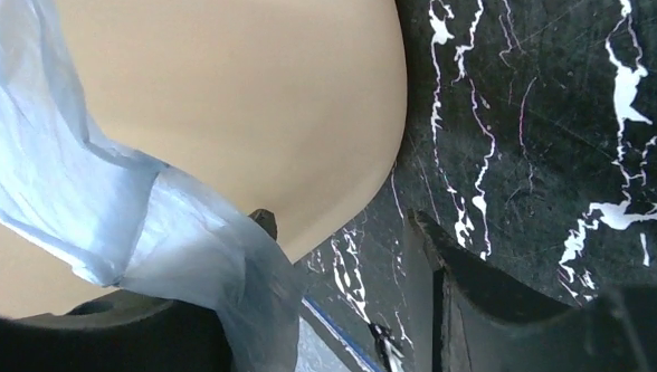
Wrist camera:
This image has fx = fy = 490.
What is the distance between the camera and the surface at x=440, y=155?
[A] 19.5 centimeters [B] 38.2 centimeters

[A] 19.5 centimeters

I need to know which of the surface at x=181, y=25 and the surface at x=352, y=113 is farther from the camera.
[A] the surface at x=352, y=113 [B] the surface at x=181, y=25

[A] the surface at x=352, y=113

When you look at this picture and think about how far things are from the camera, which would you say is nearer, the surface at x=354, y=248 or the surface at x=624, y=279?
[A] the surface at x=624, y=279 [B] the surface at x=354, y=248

[A] the surface at x=624, y=279

